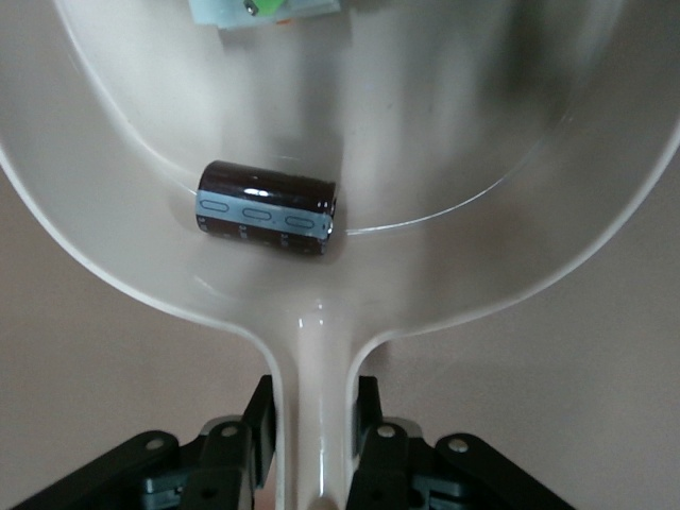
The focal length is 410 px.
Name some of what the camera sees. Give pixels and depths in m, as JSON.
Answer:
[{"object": "dark block", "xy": [267, 207], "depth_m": 0.156}]

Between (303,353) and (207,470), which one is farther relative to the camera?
(303,353)

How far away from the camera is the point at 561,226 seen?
135 millimetres

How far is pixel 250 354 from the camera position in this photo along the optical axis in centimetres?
22.0

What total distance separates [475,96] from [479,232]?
2.04 inches

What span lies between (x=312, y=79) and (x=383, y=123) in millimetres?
32

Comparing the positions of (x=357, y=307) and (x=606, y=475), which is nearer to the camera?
(x=357, y=307)

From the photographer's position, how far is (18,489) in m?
0.284

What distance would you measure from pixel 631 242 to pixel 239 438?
0.176 meters

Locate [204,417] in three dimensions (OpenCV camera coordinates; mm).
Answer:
(-82, 93, 242)

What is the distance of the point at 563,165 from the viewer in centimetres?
14.6

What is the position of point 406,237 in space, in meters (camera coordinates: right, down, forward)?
(0.026, -0.009, 0.172)

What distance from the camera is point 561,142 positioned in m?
0.151

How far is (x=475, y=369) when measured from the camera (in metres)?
0.211

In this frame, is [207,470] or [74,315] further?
[74,315]

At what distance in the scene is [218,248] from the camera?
164mm

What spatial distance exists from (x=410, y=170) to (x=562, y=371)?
0.431 feet

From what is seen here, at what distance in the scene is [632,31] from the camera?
131 millimetres
